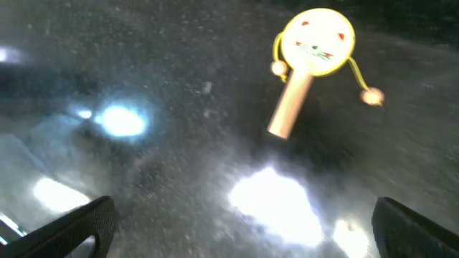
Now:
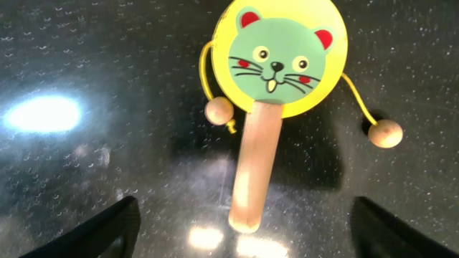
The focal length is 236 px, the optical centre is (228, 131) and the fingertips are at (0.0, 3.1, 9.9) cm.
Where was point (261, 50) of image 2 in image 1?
[309, 38]
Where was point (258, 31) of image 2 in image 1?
[309, 29]
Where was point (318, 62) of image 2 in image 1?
[337, 47]
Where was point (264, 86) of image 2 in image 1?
[307, 56]
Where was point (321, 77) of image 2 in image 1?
[337, 55]
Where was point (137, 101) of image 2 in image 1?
[236, 59]
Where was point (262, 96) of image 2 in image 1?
[303, 61]
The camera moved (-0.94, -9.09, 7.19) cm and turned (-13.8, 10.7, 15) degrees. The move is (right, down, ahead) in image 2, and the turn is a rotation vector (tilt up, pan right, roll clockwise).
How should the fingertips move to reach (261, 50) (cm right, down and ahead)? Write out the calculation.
Match in image 1: (309, 38)
Lens distortion: small
Corrected for the turn = (309, 38) rotated by (13.8, -10.7, -15) degrees = (234, -45)
Parallax in y = -45 − 50 = -95 px
Pixels from centre = -45 − 131 = -176 px
Depth = (focal length × move down − pixels from centre × move ahead) ÷ parallax = (236 × (-9.09) − (-176) × 7.19) ÷ (-95) = (-2145.24 − (-1265.44)) ÷ (-95) = -879.8 ÷ (-95) = 9.3 cm
Right of the camera = (x − centre x) × depth ÷ focal length = (261 − 228) × 9.3 ÷ 236 = 1.3 cm
Down from the camera = (y − centre y) × depth ÷ focal length = (50 − 131) × 9.3 ÷ 236 = -3.2 cm
From the fingertips = (right, down, depth) − fingertips = (1.3, -3.2, 9.3) − (0.0, 3.1, 9.9) = (1.3, -6.3, -0.6) cm
Between the fingers? no
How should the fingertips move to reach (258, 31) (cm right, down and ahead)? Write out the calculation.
Match in image 1: (309, 29)
Lens distortion: small
Corrected for the turn = (309, 29) rotated by (13.8, -10.7, -15) degrees = (231, -57)
Parallax in y = -57 − 31 = -88 px
Pixels from centre = -57 − 131 = -188 px
Depth = (focal length × move down − pixels from centre × move ahead) ÷ parallax = (236 × (-9.09) − (-188) × 7.19) ÷ (-88) = (-2145.24 − (-1351.72)) ÷ (-88) = -793.52 ÷ (-88) = 9.0 cm
Right of the camera = (x − centre x) × depth ÷ focal length = (258 − 228) × 9.0 ÷ 236 = 1.1 cm
Down from the camera = (y − centre y) × depth ÷ focal length = (31 − 131) × 9.0 ÷ 236 = -3.8 cm
From the fingertips = (right, down, depth) − fingertips = (1.1, -3.8, 9.0) − (0.0, 3.1, 9.9) = (1.1, -6.9, -0.9) cm
Between the fingers? no
